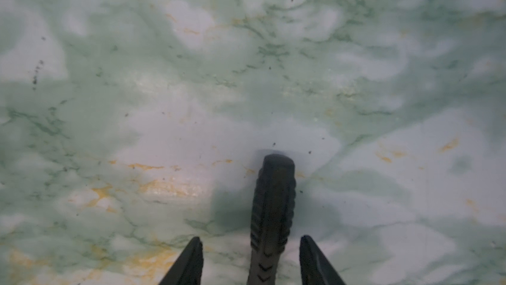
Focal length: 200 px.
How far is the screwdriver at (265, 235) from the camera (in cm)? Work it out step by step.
Real size ≈ 1.7 cm
Edges: (250, 233), (287, 238)
Size in pixels = √((287 − 250)² + (238 − 233)²) = 37 px
Distance from the camera = focal length × real size / size in pixels = 200 × 1.7 / 37 = 9.2 cm
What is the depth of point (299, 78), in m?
0.092
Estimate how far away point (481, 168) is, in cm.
9.6
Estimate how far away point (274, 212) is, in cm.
8.9
